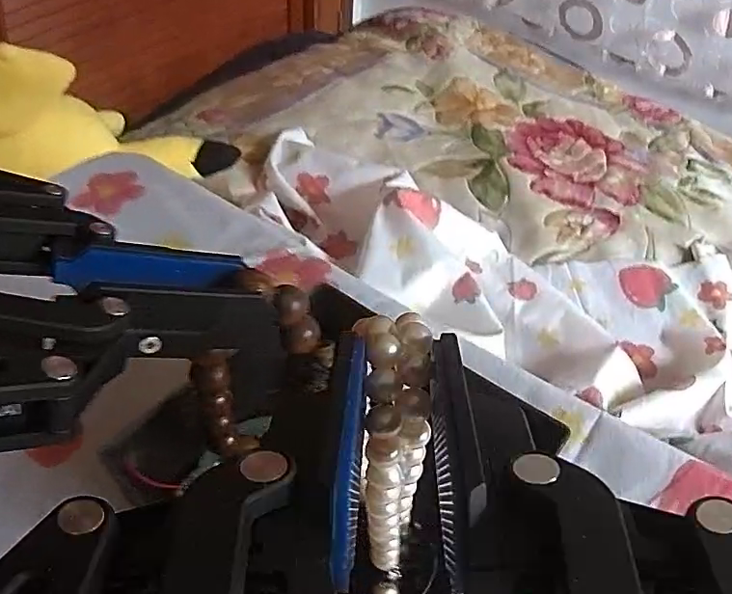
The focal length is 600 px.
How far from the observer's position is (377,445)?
13.1 centimetres

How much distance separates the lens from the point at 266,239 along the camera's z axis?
378 millimetres

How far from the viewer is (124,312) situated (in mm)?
136

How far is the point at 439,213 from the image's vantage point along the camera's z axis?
0.707 meters

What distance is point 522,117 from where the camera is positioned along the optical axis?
3.401 ft

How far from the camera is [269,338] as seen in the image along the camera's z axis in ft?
0.569

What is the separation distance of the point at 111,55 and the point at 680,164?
103.6 centimetres

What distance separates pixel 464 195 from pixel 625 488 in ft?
2.150

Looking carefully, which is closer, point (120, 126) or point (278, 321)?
point (278, 321)

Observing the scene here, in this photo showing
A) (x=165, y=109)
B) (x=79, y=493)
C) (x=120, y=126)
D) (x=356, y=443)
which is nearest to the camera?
(x=356, y=443)

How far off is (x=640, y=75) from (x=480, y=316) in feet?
5.067

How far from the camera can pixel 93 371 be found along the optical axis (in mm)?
120

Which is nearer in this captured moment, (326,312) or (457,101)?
(326,312)

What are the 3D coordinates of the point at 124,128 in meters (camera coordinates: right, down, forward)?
(-0.432, -0.285, 0.964)

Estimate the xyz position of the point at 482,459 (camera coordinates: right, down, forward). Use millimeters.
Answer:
(18, 26, 90)

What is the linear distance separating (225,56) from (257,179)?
491mm

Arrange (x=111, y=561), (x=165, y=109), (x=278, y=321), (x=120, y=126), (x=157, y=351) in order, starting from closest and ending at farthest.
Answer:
(x=111, y=561)
(x=157, y=351)
(x=278, y=321)
(x=120, y=126)
(x=165, y=109)

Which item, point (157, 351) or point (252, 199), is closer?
point (157, 351)

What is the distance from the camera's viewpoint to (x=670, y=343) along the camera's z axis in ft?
2.147

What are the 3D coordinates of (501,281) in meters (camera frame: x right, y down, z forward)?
(0.163, -0.017, 0.703)

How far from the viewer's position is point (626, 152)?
988mm

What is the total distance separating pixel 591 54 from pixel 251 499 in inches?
80.50

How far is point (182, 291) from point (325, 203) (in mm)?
619
